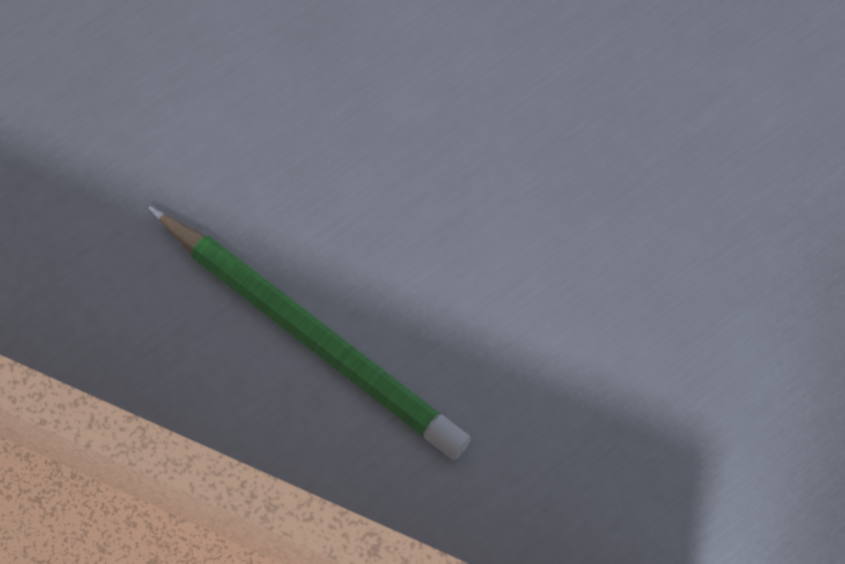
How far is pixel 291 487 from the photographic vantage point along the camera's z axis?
1.433ft

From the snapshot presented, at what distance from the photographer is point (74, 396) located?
0.444 metres

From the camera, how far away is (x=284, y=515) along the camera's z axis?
435 millimetres

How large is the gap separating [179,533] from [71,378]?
0.067 meters

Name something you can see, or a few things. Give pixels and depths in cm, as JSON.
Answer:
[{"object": "pencil", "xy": [319, 338], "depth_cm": 56.2}]

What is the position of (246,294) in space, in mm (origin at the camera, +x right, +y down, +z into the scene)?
(-60, 4, 568)

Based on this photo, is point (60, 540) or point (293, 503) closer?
point (293, 503)

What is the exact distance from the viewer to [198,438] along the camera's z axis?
1.845 feet

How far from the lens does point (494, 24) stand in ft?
1.976

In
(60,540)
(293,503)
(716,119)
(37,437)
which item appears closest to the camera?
(293,503)

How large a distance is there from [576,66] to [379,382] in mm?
138

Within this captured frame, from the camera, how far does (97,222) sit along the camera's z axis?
22.97 inches

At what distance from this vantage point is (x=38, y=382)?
0.445m

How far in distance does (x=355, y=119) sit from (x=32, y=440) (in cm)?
16.7

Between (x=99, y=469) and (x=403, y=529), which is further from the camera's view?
(x=403, y=529)

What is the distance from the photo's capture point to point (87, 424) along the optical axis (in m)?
0.442

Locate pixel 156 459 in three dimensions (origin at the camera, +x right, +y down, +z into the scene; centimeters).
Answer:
(-7.1, 4.7, 43.9)

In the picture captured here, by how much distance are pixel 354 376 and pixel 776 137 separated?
174 millimetres
